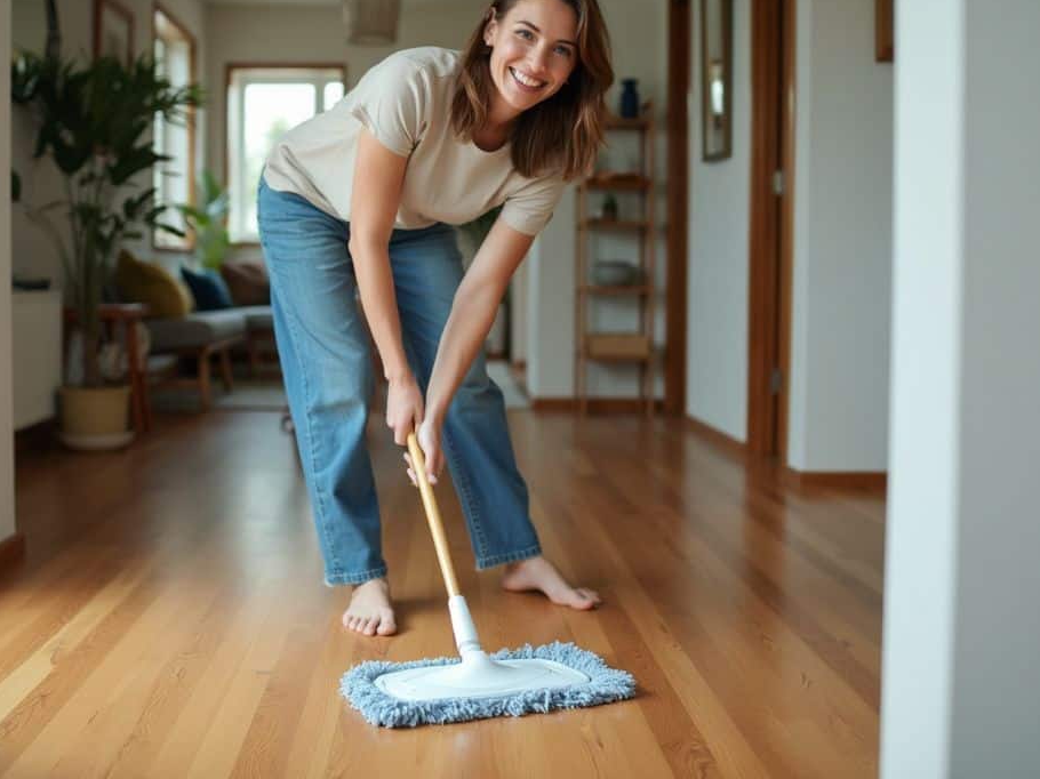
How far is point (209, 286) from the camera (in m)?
6.141
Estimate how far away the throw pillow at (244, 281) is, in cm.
678.9
